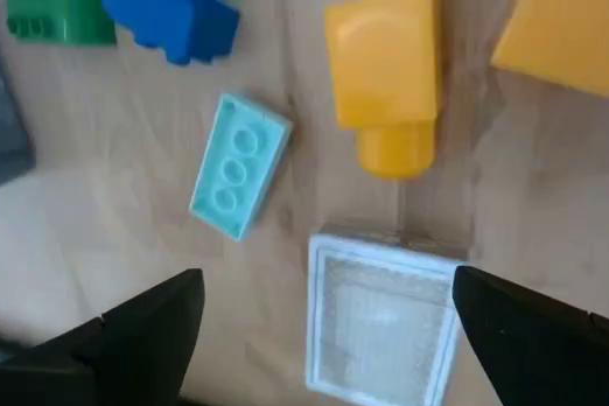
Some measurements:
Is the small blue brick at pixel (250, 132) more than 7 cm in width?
no

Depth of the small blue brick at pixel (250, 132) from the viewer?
Looking through the camera, the small blue brick at pixel (250, 132) is about 17.7 cm away.

